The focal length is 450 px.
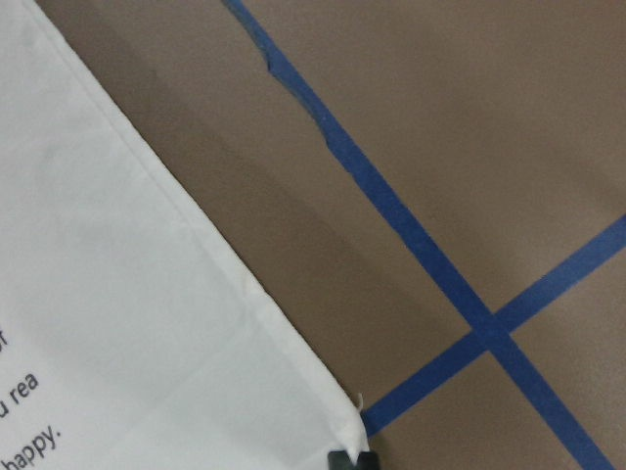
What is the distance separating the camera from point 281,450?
0.181 meters

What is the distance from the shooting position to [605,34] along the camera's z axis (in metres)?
0.180

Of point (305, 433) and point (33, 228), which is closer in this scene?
point (305, 433)

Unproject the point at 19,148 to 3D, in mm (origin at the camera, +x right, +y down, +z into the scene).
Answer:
(-132, -38, 201)

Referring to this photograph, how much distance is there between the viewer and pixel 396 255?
0.187 metres

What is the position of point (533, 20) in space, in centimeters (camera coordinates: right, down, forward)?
(8.9, -8.6, 18.3)

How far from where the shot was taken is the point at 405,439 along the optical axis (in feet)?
0.607

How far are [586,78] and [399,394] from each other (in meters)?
0.148

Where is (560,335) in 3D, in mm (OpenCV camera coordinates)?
(98, 41, 180)

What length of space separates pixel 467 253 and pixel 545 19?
0.327ft

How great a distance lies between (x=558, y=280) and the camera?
0.180 metres

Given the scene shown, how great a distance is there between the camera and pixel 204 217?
0.630 feet

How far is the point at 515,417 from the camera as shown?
18.1 centimetres

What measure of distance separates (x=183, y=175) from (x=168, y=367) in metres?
0.082

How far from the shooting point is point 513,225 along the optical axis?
18.2cm

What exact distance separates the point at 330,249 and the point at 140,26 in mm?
128

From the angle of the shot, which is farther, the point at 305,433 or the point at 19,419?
the point at 19,419

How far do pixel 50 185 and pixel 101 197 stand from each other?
2.5cm

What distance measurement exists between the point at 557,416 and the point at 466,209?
0.090 meters

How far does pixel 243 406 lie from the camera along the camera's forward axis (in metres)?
0.187
